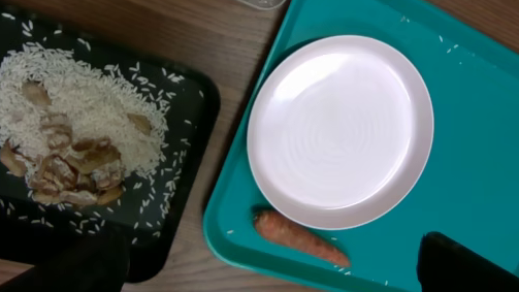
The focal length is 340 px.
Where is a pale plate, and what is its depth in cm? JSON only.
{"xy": [341, 125], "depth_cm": 33.0}
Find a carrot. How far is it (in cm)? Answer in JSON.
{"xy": [277, 228], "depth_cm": 31.2}
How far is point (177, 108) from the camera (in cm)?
29.5
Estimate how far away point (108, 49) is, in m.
0.274
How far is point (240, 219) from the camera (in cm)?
32.9
